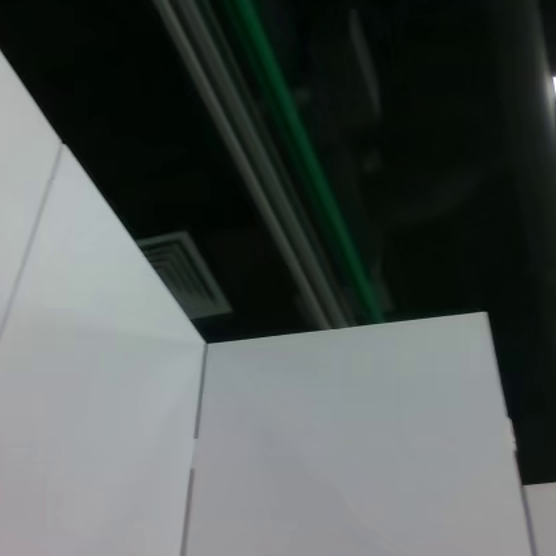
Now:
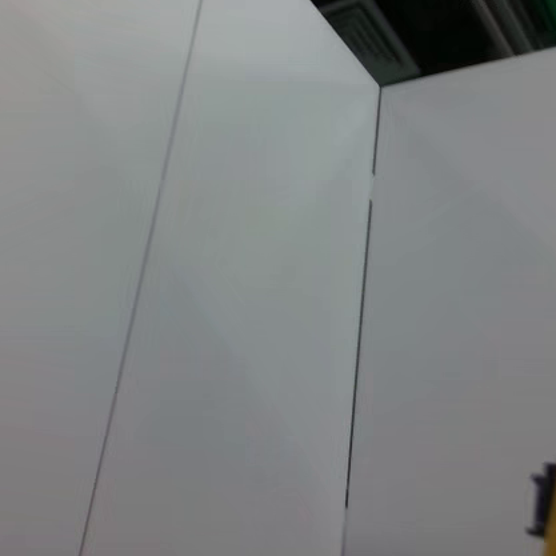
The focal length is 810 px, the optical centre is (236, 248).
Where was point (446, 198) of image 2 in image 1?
[271, 470]
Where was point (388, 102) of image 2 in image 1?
[213, 358]
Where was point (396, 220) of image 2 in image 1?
[218, 493]
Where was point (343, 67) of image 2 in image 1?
[171, 321]
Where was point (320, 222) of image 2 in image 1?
[138, 496]
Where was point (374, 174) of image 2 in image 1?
[196, 437]
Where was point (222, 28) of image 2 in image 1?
[50, 279]
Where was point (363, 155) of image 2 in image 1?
[186, 416]
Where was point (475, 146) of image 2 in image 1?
[300, 415]
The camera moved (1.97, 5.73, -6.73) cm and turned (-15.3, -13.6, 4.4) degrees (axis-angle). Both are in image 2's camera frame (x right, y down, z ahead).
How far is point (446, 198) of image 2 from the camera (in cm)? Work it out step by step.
Same point in image 1: (271, 470)
Lens distortion: small
With the camera's turn undone = (271, 470) rotated by (15.3, 13.6, -4.4) degrees = (474, 241)
Parallax in y = 241 − 198 = 43 px
Pixels from centre = 241 − 248 = -7 px
Depth = (focal length × move down − pixels from centre × move ahead) / parallax = (810 × 5.73 − (-7) × (-6.73)) / 43 = (4641.3 − 47.11) / 43 = 4594.19 / 43 = 106.8 cm
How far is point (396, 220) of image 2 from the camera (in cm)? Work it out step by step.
Same point in image 1: (218, 493)
Lens distortion: small
With the camera's turn undone = (218, 493) rotated by (15.3, 13.6, -4.4) degrees = (421, 265)
Parallax in y = 265 − 220 = 45 px
Pixels from centre = 265 − 248 = 17 px
Depth = (focal length × move down − pixels from centre × move ahead) / parallax = (810 × 5.73 − 17 × (-6.73)) / 45 = (4641.3 − (-114.41)) / 45 = 4755.71 / 45 = 105.7 cm
